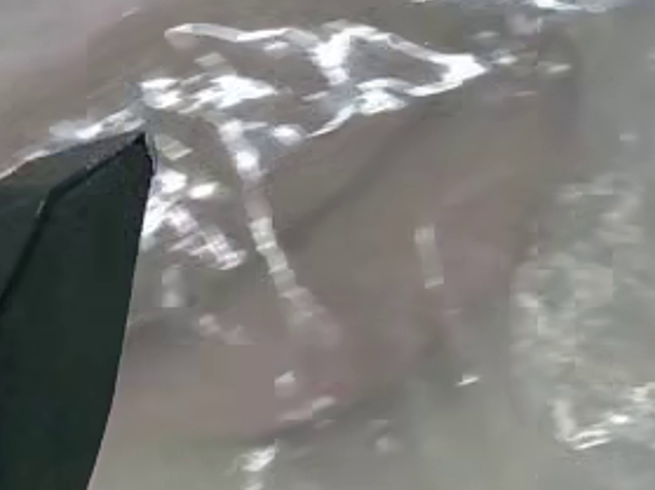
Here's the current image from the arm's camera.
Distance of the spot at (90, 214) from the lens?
Estimated at 8.5 cm.

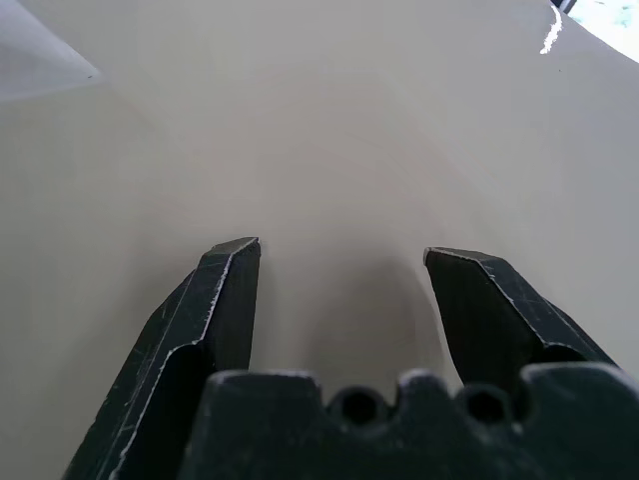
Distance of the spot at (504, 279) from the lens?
Estimated at 7.2 cm.

